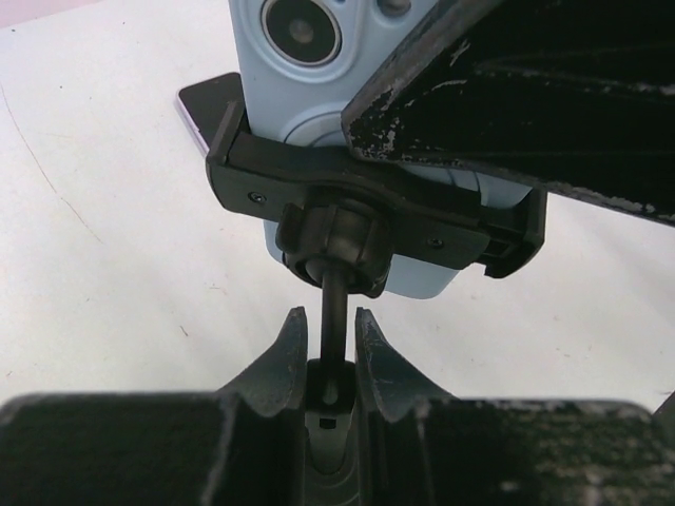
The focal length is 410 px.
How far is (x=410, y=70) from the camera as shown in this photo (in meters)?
0.076

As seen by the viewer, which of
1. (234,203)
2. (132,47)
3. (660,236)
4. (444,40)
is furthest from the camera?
(132,47)

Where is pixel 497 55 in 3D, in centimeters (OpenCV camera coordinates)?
(2.7, -3.4, 7.0)

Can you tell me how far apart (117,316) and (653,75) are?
12.68 inches

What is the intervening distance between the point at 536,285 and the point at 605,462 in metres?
0.327

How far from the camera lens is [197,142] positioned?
38.7cm

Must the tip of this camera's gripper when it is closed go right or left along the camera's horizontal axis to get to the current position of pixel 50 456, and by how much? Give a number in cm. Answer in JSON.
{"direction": "left", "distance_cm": 2.0}

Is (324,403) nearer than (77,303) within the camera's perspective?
Yes

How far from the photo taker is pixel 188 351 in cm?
28.6

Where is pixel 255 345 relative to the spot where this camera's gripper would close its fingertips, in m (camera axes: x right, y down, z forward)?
(-0.059, 0.045, 0.141)

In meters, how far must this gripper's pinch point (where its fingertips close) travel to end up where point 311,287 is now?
0.168

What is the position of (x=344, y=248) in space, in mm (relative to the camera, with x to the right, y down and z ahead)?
(1, -2, 114)

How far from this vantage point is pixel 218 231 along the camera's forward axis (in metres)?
0.338

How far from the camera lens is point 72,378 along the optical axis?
0.273 metres

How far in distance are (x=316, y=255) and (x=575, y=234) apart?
31.6 cm

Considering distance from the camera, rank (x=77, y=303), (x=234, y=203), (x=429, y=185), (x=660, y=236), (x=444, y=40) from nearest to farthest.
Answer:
(x=444, y=40), (x=429, y=185), (x=234, y=203), (x=77, y=303), (x=660, y=236)

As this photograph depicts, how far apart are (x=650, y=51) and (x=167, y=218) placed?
0.339 m

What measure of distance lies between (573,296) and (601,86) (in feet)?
0.969

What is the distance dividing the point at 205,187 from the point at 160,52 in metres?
0.209

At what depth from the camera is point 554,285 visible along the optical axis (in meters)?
0.327

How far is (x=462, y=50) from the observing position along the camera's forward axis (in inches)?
2.79

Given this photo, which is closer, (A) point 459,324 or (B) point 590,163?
(B) point 590,163

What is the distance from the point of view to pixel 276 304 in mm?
307

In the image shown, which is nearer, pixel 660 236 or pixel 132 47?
pixel 660 236

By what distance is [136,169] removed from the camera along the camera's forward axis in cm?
36.8

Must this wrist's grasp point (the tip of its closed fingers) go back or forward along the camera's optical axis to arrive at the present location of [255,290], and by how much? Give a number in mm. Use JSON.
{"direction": "forward", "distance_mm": 163}

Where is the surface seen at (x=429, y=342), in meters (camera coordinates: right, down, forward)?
(0.064, 0.062, 0.299)
